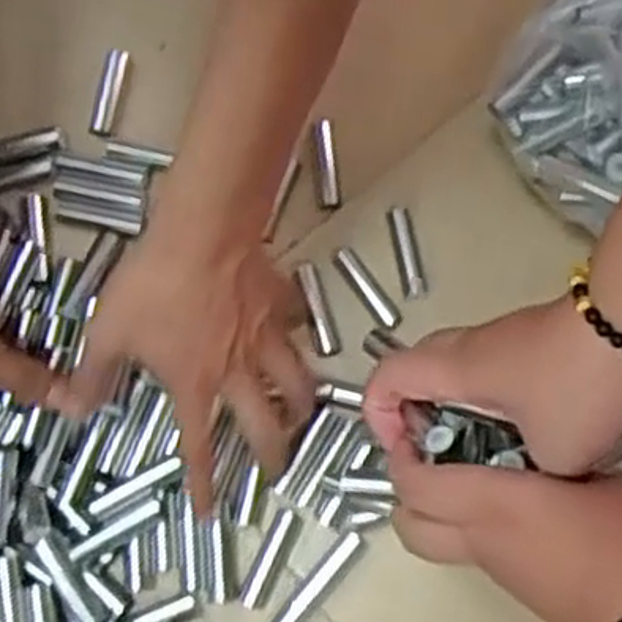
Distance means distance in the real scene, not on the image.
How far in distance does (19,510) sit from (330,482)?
0.517 feet

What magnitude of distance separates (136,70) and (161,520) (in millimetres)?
252

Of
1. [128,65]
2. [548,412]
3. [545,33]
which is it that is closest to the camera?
[548,412]

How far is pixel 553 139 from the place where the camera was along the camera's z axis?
53.7cm

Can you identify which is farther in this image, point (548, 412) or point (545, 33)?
point (545, 33)

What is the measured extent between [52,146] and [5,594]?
0.238 metres

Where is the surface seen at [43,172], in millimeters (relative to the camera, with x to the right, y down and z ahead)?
(-148, -77, 610)

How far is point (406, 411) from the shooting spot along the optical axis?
0.474 meters

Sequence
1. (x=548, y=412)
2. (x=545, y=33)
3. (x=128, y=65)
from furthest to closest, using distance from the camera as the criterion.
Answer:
1. (x=128, y=65)
2. (x=545, y=33)
3. (x=548, y=412)

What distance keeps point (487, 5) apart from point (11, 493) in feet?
1.360

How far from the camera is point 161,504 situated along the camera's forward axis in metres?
0.559

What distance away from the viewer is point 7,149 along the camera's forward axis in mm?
614

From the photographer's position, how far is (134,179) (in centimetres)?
60.7

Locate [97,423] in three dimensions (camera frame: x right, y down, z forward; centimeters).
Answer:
(-10.8, 5.7, 56.8)

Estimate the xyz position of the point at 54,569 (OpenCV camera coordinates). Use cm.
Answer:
(-12.6, 12.7, 56.2)

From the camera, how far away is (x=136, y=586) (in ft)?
1.856

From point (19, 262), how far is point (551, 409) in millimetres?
304

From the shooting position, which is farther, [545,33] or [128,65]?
[128,65]

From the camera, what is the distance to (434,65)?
70.2cm

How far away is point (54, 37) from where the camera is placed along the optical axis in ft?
2.088

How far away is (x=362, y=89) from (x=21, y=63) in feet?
0.699

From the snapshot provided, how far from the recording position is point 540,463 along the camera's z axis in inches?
16.80
